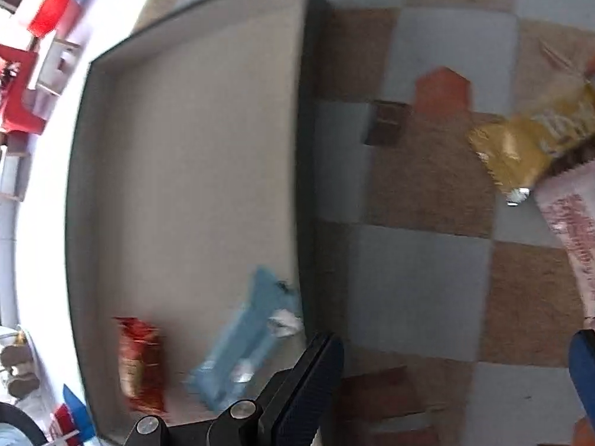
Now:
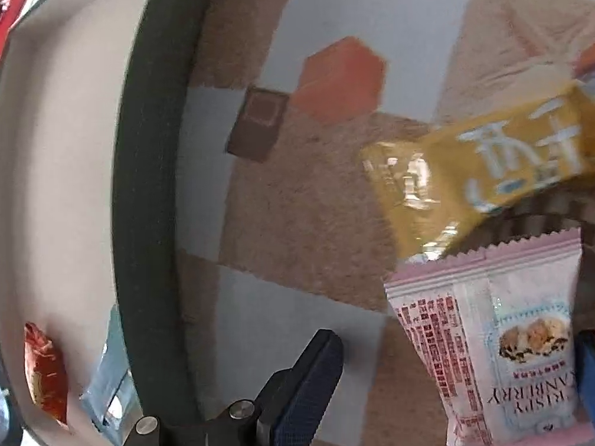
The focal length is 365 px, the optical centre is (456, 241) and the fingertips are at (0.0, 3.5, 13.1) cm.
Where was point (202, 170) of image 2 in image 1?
[341, 158]
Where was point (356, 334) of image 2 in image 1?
[470, 259]
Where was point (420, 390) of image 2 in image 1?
[523, 293]
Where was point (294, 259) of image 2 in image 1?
[424, 210]
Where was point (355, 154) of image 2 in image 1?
[461, 137]
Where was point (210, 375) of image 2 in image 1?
[342, 318]
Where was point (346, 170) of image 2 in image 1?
[456, 148]
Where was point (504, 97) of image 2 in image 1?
[547, 95]
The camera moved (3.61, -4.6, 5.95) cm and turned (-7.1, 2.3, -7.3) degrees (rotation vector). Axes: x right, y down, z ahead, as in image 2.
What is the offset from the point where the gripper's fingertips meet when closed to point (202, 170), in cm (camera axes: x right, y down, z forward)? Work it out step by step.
In image 1: (341, 158)
Lens distortion: too large to triangulate
Depth by eye ≈ 11.2 cm
Right of the camera ≈ -9.6 cm
Down from the camera ≈ -2.7 cm
Offset = (right, down, depth) − fingertips = (-9.6, -2.7, 11.2) − (0.0, 3.5, 13.1) = (-9.6, -6.2, -1.9) cm
If I closed now, would that point be between the fingertips? no
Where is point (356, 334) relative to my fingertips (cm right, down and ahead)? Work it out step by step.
In image 1: (470, 259)
Lens distortion: small
Corrected for the turn = (470, 259) rotated by (7.1, -2.3, 7.3) degrees = (456, 215)
Shift in y = 215 − 334 = -119 px
Pixels from centre = 215 − 241 = -26 px
Depth = (focal length × move down − pixels from centre × move ahead) / shift = (365 × (-4.6) − (-26) × 5.95) / (-119) = (-1679 − (-154.7)) / (-119) = -1524.3 / (-119) = 12.8 cm
Right of the camera ≈ -3.7 cm
Down from the camera ≈ 3.4 cm
Offset = (right, down, depth) − fingertips = (-3.7, 3.4, 12.8) − (0.0, 3.5, 13.1) = (-3.7, -0.1, -0.3) cm
If I closed now, would that point be between the fingertips? maybe
